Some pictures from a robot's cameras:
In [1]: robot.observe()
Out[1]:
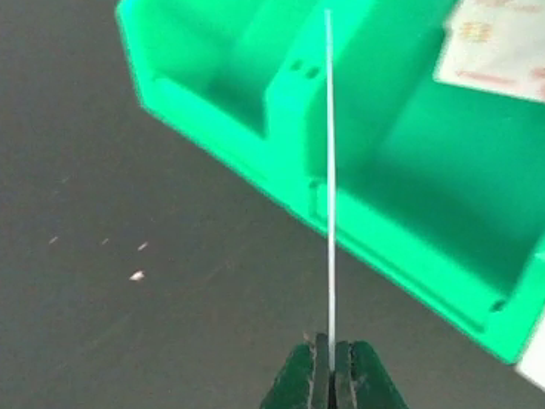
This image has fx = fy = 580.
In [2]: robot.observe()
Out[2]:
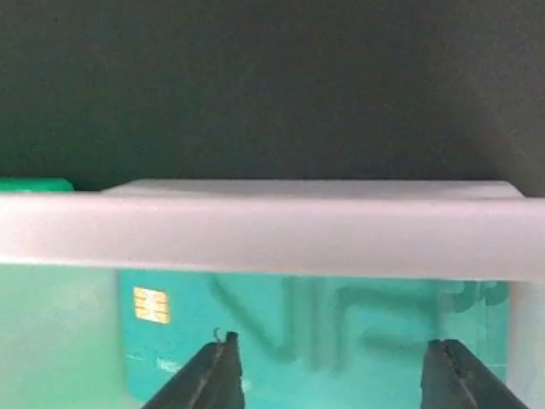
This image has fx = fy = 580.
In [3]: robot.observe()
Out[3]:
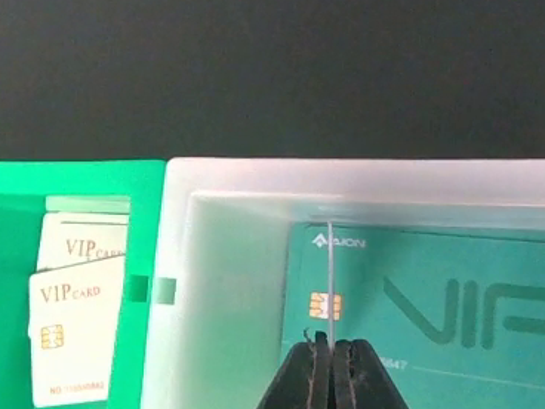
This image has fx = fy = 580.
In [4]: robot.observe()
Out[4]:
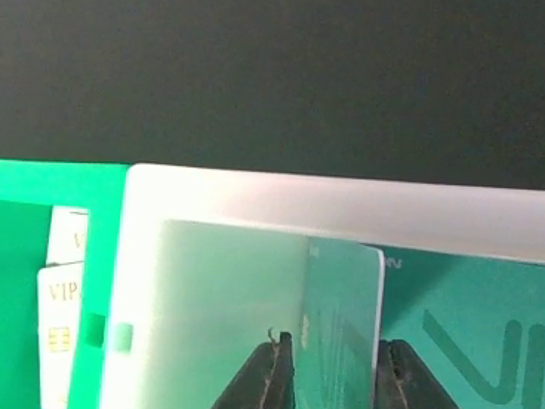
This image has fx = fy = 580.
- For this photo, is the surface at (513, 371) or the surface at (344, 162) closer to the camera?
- the surface at (513, 371)
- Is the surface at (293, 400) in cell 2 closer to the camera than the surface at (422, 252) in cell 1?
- yes
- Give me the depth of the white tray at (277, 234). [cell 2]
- about 7.7 centimeters
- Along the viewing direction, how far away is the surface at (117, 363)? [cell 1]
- about 35.3 centimeters
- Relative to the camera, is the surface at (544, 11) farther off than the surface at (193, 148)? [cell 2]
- no
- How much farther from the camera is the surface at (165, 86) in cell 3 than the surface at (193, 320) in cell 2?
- 11.3 centimeters
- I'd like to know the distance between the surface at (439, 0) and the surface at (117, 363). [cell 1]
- about 26.8 centimeters
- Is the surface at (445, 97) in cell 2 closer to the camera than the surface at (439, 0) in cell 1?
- yes
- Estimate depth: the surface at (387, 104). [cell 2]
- about 14.6 centimeters
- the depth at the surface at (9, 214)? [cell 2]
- about 8.6 centimeters
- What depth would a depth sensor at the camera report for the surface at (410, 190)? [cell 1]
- about 27.8 centimeters
